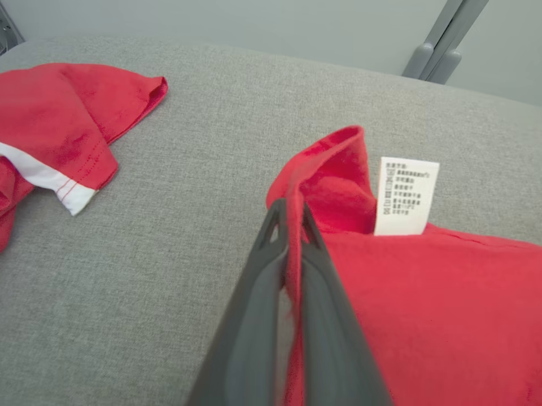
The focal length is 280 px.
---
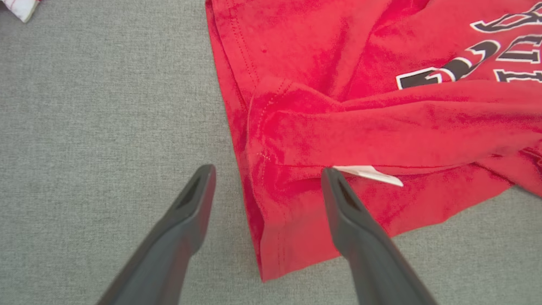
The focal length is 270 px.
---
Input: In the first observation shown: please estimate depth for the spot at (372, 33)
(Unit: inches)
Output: I'd estimate 22.9 inches.
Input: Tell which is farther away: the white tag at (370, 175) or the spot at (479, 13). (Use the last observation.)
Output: It would be the spot at (479, 13).
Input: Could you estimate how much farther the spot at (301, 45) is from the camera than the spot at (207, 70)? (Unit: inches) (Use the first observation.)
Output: Estimated 14.1 inches.
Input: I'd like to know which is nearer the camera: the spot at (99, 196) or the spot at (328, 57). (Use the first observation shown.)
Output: the spot at (99, 196)
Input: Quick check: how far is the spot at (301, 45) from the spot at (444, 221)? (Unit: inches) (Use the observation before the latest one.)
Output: It comes to 22.5 inches.
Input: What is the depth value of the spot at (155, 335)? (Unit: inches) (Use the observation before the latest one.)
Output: Somewhere near 6.0 inches.
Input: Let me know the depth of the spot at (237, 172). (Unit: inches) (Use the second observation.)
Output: The camera is 7.7 inches from the spot at (237, 172).
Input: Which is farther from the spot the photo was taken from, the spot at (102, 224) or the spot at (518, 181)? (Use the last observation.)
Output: The spot at (518, 181), it's more distant.
